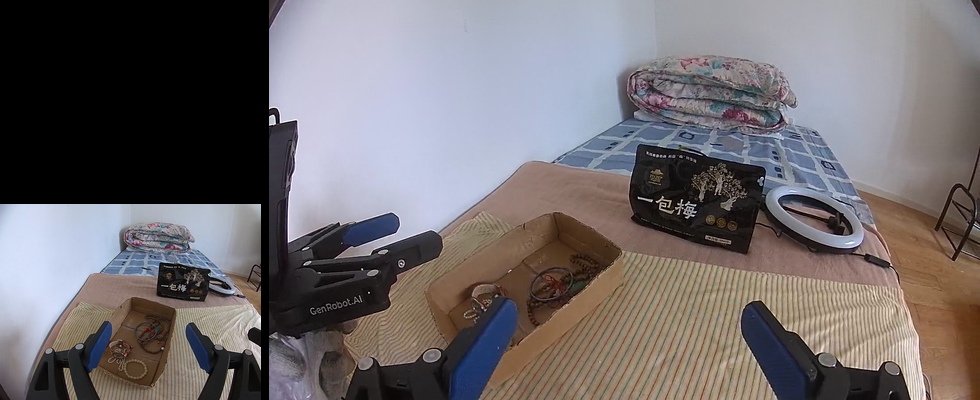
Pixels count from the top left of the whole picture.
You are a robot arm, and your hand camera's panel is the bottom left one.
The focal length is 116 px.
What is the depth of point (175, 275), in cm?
48.7
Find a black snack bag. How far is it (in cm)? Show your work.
Pixel: (183, 282)
Edge pixels: (180, 299), (185, 265)
Apparent size = sqrt((185 - 180)^2 + (299 - 265)^2) = 34 px
Actual size ≈ 15.1 cm
Distance = focal length * actual size / apparent size = 116 * 15.1 / 34 = 51.5 cm
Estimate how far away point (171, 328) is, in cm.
33.2
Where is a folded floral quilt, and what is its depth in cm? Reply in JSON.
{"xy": [158, 237], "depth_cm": 110.5}
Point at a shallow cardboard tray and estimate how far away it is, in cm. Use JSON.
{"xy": [165, 357], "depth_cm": 24.8}
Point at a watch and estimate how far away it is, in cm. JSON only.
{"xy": [120, 348], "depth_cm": 29.8}
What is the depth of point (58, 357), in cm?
6.0
